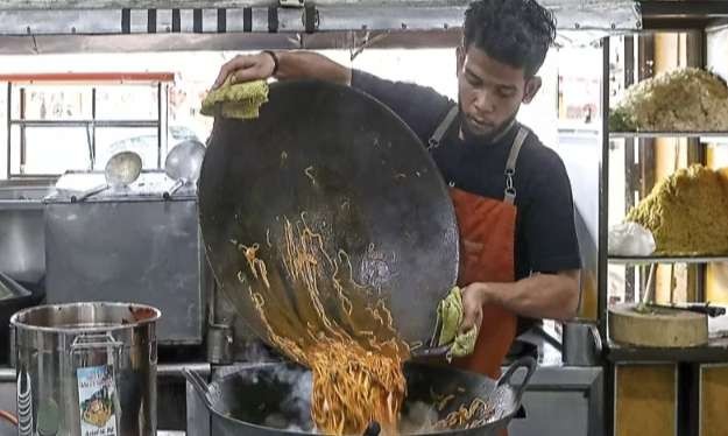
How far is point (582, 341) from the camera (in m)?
3.045
